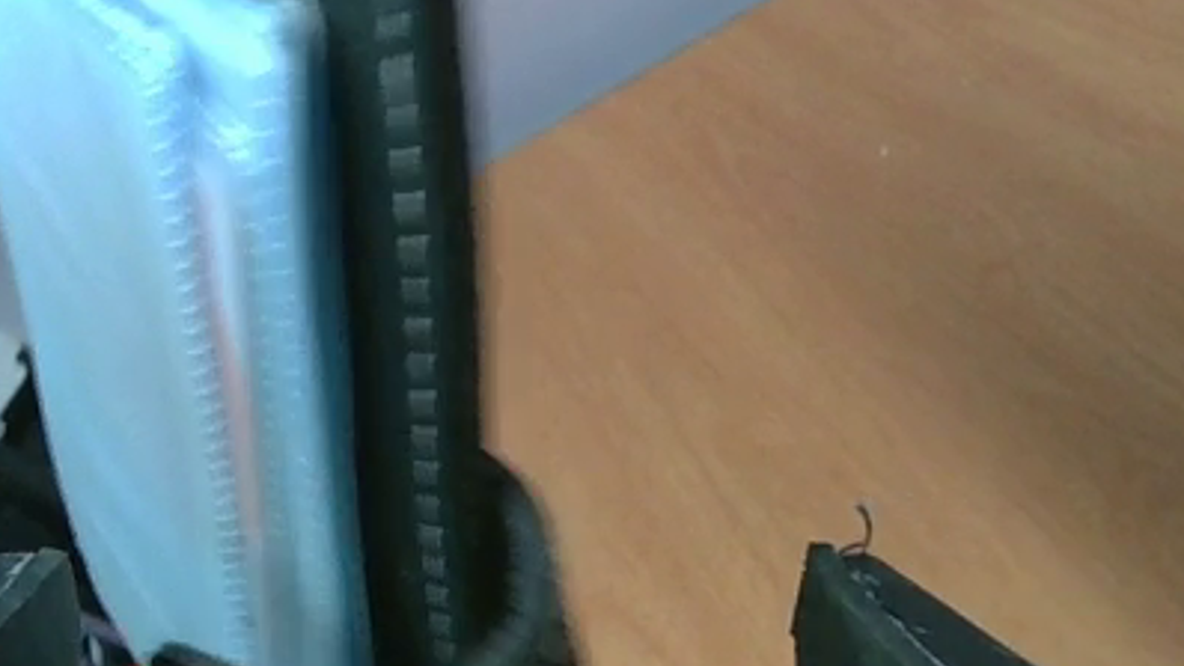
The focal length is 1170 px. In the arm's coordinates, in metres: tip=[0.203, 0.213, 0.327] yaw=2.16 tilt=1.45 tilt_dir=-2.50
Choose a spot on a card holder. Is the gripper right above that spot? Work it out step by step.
Card holder: pixel (432, 554)
Spot straight below the gripper: (436, 617)
Offset right in the picture ≈ 0.006 m
Offset up in the picture ≈ -0.007 m, after correcting for the viewing angle (in raw pixels, the point is above the landing spot)
Picture right, in the arm's axes = (cos(yaw), sin(yaw)) = (cos(2.16), sin(2.16)) = (-0.556, 0.831)
Picture up, in the arm's axes = (-sin(yaw), cos(yaw)) = (-0.831, -0.556)
Move = offset right × picture right + offset up × picture up = 0.006 × (-0.556, 0.831) + (-0.007) × (-0.831, -0.556) = (0.002, 0.009) m
Goal = tip + move = (0.203, 0.213) + (0.002, 0.009) = (0.205, 0.222) m
Distance to move = √(0.002² + 0.009²) = 0.009 m
Lined up (within 0.02 m)? 0.009 < 0.02, so yes
